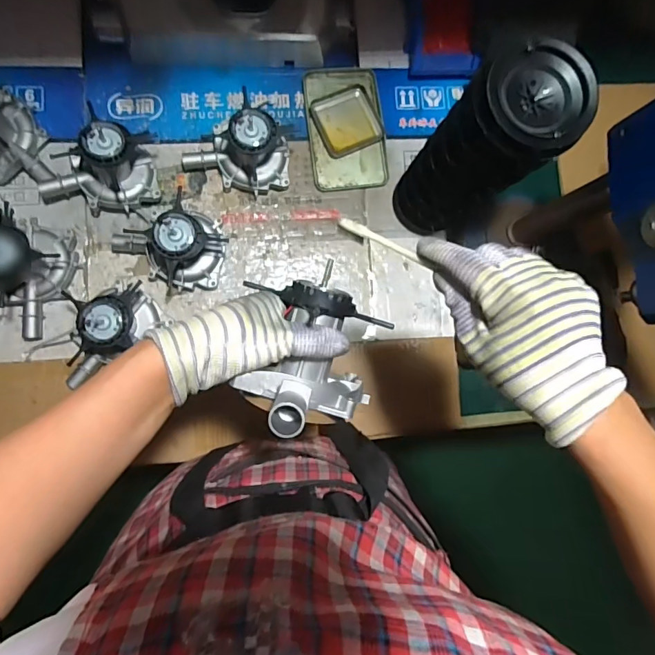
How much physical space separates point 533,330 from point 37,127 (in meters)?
0.701

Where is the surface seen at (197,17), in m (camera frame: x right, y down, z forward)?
(-0.194, -0.462, 0.618)

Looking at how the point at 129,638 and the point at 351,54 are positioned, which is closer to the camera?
the point at 129,638

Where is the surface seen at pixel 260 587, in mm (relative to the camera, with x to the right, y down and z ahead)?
(-30, 112, 201)

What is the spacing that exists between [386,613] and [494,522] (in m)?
1.387

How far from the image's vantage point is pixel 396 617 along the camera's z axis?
0.201 m

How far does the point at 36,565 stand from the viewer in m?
0.285

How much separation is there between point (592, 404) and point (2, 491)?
35.7 centimetres

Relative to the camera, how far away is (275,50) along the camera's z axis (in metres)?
0.664

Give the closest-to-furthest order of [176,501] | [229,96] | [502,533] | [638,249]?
[176,501]
[638,249]
[229,96]
[502,533]

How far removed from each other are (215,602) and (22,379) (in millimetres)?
571

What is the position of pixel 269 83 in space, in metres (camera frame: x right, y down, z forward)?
(-0.093, -0.389, 0.674)

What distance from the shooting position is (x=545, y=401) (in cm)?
28.9

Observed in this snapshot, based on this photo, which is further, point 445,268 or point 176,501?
point 176,501

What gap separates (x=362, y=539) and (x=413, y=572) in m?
0.040

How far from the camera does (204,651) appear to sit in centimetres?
17.3

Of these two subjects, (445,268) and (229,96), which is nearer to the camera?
(445,268)

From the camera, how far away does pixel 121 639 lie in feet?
0.597

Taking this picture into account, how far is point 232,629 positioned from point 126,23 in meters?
0.741

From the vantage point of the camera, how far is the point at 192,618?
0.612ft

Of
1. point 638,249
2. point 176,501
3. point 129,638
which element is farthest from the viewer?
point 638,249

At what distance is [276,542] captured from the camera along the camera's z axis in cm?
23.4

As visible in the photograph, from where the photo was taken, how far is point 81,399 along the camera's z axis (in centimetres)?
28.3
